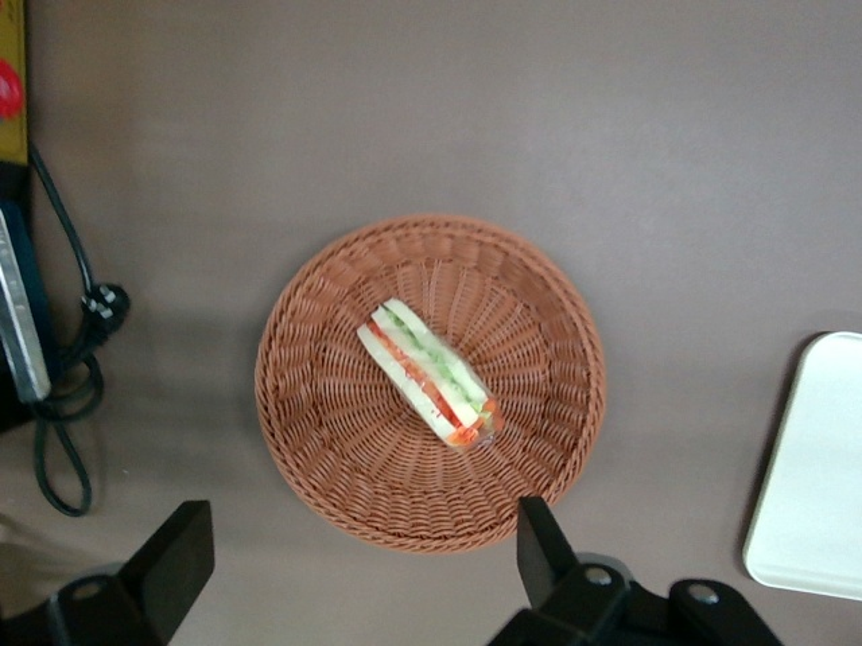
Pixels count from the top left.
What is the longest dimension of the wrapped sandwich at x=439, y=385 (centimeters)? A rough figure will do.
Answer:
It's 14 cm long.
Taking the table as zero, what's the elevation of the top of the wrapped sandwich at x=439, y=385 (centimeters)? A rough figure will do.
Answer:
It reaches 13 cm.
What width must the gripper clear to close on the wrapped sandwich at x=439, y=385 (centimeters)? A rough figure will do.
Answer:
5 cm or so.
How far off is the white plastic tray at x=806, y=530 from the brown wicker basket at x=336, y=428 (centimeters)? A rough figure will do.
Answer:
About 48 cm, straight-line.
